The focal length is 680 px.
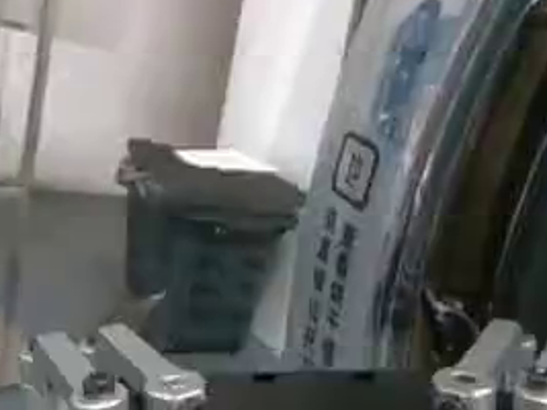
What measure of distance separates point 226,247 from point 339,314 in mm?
1335

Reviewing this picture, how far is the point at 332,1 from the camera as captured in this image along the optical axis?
1.722 m

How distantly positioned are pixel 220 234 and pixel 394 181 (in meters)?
1.339

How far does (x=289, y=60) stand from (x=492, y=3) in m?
1.688

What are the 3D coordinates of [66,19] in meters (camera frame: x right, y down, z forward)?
(-0.422, -0.377, 1.351)

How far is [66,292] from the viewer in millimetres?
1867

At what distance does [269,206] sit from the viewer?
1660 mm

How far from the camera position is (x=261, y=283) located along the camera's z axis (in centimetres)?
168.4

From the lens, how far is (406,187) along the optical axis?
0.226 metres

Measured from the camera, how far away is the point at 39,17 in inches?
51.69

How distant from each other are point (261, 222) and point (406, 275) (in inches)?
56.26

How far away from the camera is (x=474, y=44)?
0.681 ft

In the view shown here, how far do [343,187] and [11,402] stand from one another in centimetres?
113.5

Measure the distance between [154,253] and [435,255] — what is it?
1351mm

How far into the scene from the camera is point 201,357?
1595 millimetres

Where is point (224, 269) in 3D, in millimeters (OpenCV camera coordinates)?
(-115, 146, 1590)

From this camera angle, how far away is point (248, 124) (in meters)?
1.991

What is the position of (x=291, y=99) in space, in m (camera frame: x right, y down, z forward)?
(0.049, -0.291, 1.851)
